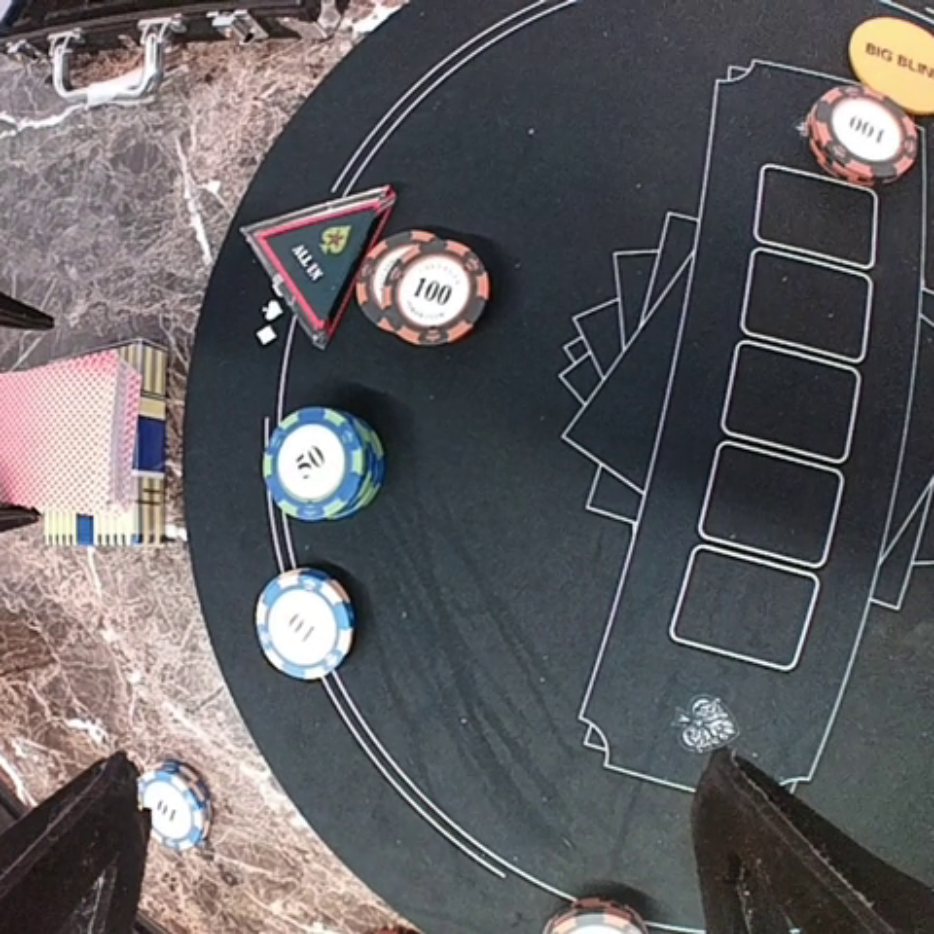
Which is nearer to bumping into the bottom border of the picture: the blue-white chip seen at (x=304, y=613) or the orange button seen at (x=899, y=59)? the blue-white chip
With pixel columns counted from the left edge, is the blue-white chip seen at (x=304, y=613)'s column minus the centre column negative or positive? negative
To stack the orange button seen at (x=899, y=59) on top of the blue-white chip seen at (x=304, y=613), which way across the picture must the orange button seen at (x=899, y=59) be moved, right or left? left
